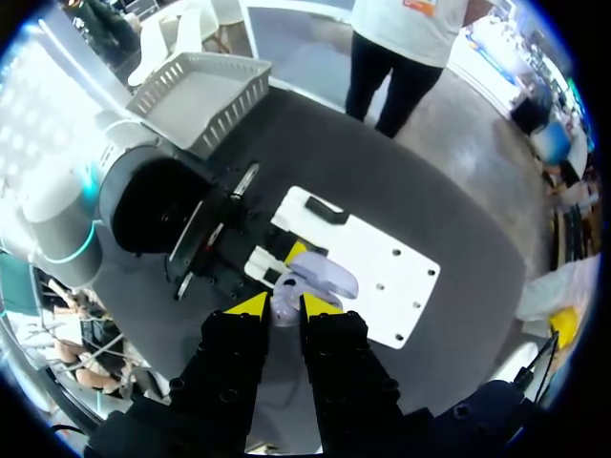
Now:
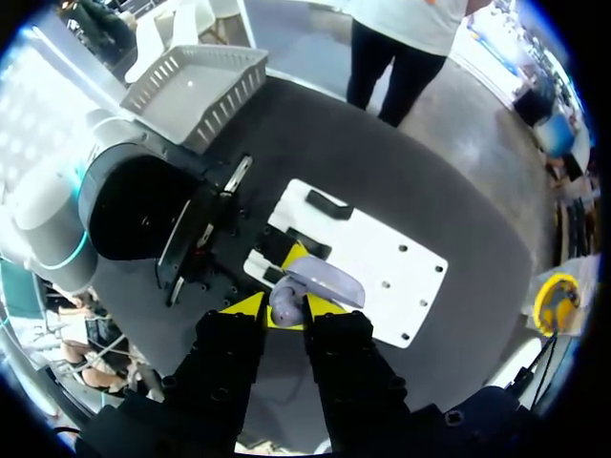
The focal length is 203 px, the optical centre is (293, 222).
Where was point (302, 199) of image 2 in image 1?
[301, 205]
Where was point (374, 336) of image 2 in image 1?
[369, 337]
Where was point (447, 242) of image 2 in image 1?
[440, 247]
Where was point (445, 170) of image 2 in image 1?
[438, 178]
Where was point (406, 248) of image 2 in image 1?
[399, 252]
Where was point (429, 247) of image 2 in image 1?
[422, 252]
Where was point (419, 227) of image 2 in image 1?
[412, 233]
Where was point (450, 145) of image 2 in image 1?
[446, 155]
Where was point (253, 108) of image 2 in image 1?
[256, 117]
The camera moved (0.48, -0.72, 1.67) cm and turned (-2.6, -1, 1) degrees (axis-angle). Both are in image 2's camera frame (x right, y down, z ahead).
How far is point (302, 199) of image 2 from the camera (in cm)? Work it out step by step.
In image 1: (301, 205)
Lens distortion: small
Without the rotation = (301, 205) rotated by (2.6, 1, -1) degrees = (304, 195)
Parallax in y = 195 - 199 = -4 px, too small to triangulate
Depth by eye ~ 29.1 cm
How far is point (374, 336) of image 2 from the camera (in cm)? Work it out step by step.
In image 1: (369, 337)
Lens distortion: too large to triangulate
Depth by eye ~ 25.2 cm
